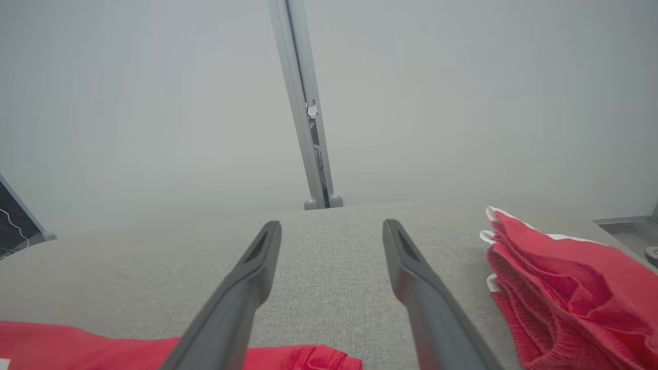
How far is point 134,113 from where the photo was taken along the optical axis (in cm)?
66.6

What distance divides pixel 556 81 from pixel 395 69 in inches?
14.26

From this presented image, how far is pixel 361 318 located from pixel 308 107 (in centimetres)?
54.2

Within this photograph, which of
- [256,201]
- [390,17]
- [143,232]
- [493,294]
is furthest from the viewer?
[256,201]

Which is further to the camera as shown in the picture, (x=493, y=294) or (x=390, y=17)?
(x=390, y=17)

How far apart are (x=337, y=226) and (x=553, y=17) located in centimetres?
62.8

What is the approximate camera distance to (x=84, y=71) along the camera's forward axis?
2.044 ft

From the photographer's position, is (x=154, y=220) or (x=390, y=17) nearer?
(x=390, y=17)

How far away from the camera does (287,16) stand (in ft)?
1.802

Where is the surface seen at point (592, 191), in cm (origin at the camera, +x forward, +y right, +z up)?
(66.0, 72.0, 3.4)

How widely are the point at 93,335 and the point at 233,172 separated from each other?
0.537m

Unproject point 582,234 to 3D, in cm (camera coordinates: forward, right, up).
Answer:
(29.6, 31.0, -3.6)

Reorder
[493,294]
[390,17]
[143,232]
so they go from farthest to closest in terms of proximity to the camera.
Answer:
[390,17] → [143,232] → [493,294]

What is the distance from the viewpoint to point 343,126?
2.134 feet

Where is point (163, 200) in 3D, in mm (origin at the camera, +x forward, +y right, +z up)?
(786, -507, 14)

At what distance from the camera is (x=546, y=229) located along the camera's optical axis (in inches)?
12.02

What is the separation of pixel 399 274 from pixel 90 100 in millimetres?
917

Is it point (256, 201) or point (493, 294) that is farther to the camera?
point (256, 201)

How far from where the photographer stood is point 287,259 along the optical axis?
0.320 metres

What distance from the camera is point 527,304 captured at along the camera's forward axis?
0.621 ft

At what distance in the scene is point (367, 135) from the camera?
65.4 centimetres

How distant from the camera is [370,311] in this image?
0.768ft

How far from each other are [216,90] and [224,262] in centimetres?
48.3
